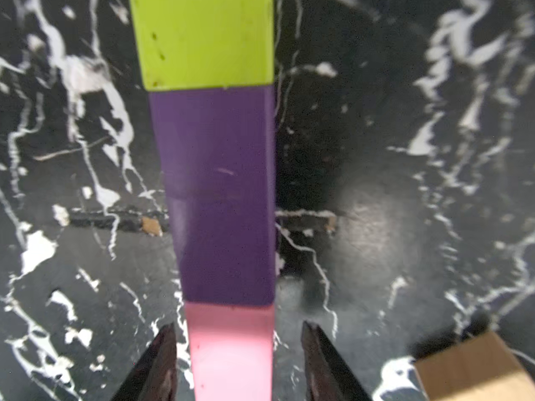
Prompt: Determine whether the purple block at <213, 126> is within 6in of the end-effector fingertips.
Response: yep

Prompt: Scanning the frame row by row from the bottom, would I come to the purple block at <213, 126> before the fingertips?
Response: nope

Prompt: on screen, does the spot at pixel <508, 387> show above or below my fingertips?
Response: below

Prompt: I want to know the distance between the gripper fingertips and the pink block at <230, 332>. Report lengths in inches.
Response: 0.4in

